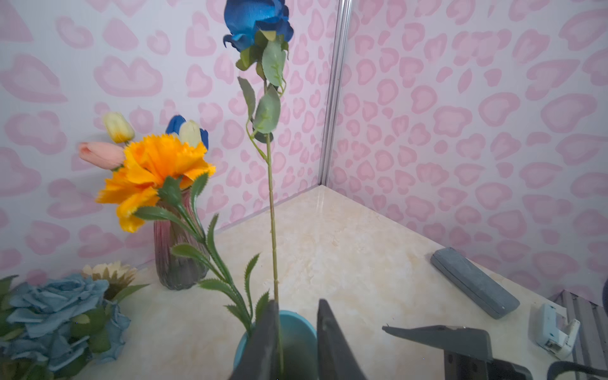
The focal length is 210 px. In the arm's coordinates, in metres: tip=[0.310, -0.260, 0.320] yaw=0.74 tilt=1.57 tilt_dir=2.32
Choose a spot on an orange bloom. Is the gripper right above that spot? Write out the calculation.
Orange bloom: pixel (159, 157)
Where the gripper would land: below the picture
Offset right in the picture: about -0.093 m
Offset up in the picture: about 0.076 m
Picture right, in the arm's axes = (cos(yaw), sin(yaw)) = (cos(0.74), sin(0.74)) = (0.738, 0.674)
Picture up, in the arm's axes = (-sin(yaw), cos(yaw)) = (-0.674, 0.738)
Move = offset right * picture right + offset up * picture up = -0.093 * (0.738, 0.674) + 0.076 * (-0.674, 0.738) = (-0.120, -0.007) m
Goal = tip + move = (0.310, -0.260) + (-0.120, -0.007) = (0.190, -0.267) m
Distance to move = sqrt((-0.120)^2 + (-0.007)^2) = 0.120 m
Lined up (within 0.02 m)? 0.120 >= 0.02, so no
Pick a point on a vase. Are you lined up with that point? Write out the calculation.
Vase: pixel (180, 272)
Where the gripper would land: below the picture
Offset right in the picture: about -0.217 m
Offset up in the picture: about 0.259 m
Picture right, in the arm's axes = (cos(yaw), sin(yaw)) = (cos(0.74), sin(0.74)) = (0.738, 0.674)
Picture up, in the arm's axes = (-sin(yaw), cos(yaw)) = (-0.674, 0.738)
Move = offset right * picture right + offset up * picture up = -0.217 * (0.738, 0.674) + 0.259 * (-0.674, 0.738) = (-0.335, 0.045) m
Goal = tip + move = (0.310, -0.260) + (-0.335, 0.045) = (-0.025, -0.215) m
Distance to move = sqrt((-0.335)^2 + 0.045^2) = 0.338 m
Lined up (within 0.02 m)? 0.338 >= 0.02, so no
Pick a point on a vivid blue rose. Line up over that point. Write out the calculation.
Vivid blue rose: pixel (178, 120)
Where the gripper would land: below the picture
Offset right in the picture: about -0.203 m
Offset up in the picture: about 0.323 m
Picture right, in the arm's axes = (cos(yaw), sin(yaw)) = (cos(0.74), sin(0.74)) = (0.738, 0.674)
Picture up, in the arm's axes = (-sin(yaw), cos(yaw)) = (-0.674, 0.738)
Move = offset right * picture right + offset up * picture up = -0.203 * (0.738, 0.674) + 0.323 * (-0.674, 0.738) = (-0.368, 0.102) m
Goal = tip + move = (0.310, -0.260) + (-0.368, 0.102) = (-0.058, -0.158) m
Distance to move = sqrt((-0.368)^2 + 0.102^2) = 0.382 m
Lined up before moving (within 0.02 m)? 0.382 >= 0.02, so no
